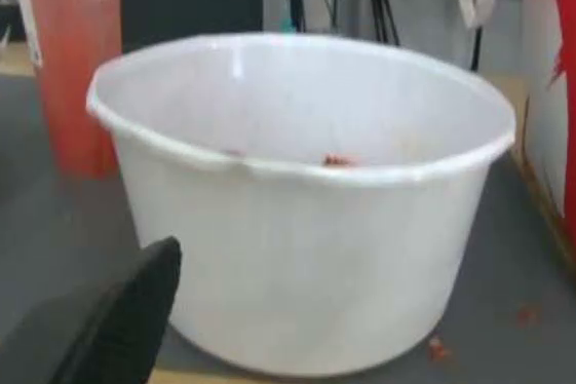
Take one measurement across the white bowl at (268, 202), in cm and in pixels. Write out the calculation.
True size ≈ 16.6 cm
Edges: (126, 189), (471, 222)
Size in the image = √((471 − 126)² + (222 − 189)²) = 347 px
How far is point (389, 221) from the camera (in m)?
0.20
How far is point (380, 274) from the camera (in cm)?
21.7
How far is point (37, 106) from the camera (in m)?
0.53
